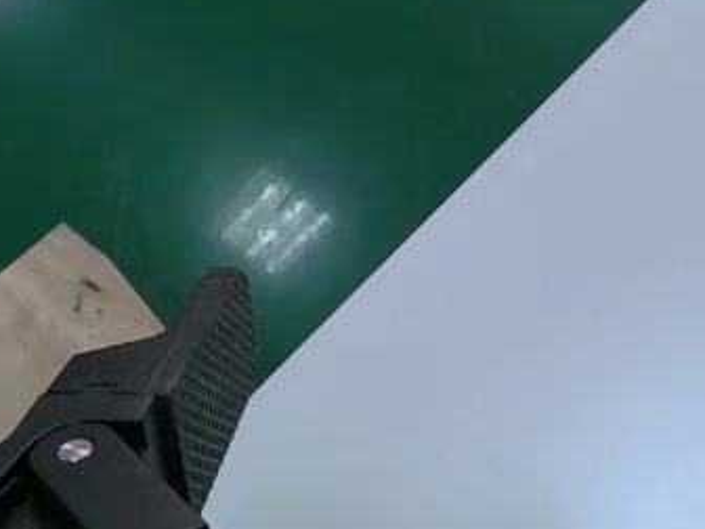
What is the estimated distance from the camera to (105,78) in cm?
53.5

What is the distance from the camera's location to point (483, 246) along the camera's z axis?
481 millimetres

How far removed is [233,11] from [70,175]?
12.8cm

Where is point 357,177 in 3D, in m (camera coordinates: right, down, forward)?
(0.004, -0.048, 0.502)

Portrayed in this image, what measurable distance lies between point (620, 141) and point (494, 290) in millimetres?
108

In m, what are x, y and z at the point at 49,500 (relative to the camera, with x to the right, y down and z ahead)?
(-0.033, 0.026, 0.107)

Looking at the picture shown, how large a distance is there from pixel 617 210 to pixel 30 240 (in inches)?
12.44

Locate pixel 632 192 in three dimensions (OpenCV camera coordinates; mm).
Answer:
(151, -39, 475)

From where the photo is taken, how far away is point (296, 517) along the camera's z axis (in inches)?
18.08

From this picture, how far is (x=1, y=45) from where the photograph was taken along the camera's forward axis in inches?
21.59

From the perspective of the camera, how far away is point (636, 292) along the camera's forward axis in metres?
0.46

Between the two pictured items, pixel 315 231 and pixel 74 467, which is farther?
pixel 315 231

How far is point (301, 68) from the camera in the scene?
1.706 ft

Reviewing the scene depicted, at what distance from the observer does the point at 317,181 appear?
0.51 m

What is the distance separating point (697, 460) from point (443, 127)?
8.70 inches

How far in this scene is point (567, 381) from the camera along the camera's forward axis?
17.99 inches

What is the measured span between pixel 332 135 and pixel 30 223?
0.17m

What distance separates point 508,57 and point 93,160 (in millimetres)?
236

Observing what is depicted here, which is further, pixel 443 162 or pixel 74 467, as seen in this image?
pixel 443 162

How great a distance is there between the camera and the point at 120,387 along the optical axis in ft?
0.42

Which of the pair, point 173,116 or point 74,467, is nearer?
point 74,467
